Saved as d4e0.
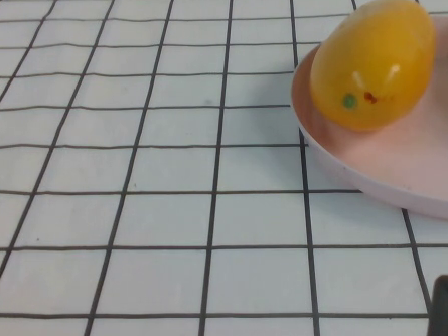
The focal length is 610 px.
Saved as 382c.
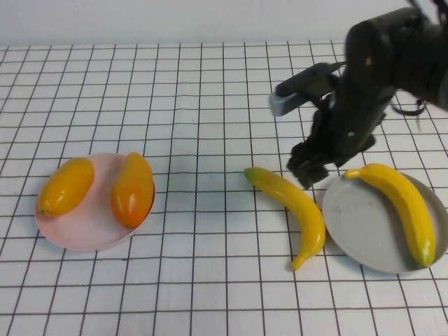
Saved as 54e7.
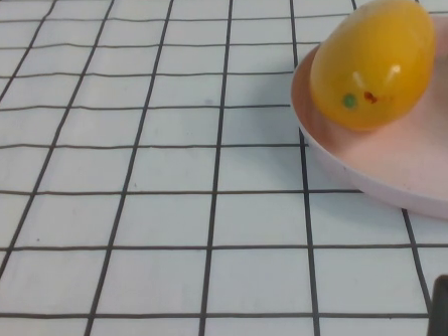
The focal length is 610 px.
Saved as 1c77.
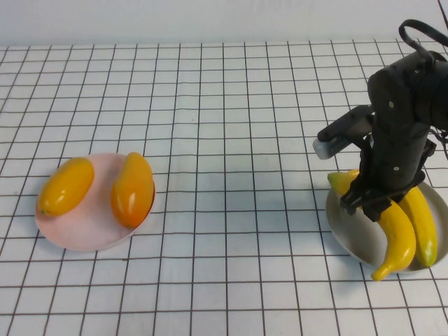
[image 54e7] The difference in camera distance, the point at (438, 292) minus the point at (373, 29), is -20.6 centimetres.
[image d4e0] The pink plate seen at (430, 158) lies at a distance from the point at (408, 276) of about 8.5 centimetres.
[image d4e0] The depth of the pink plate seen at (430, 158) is 32.6 centimetres.
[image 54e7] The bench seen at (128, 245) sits 29.7 centimetres from the camera.
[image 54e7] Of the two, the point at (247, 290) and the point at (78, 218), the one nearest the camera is the point at (247, 290).
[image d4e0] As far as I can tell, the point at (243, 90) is 39.4 centimetres from the camera.
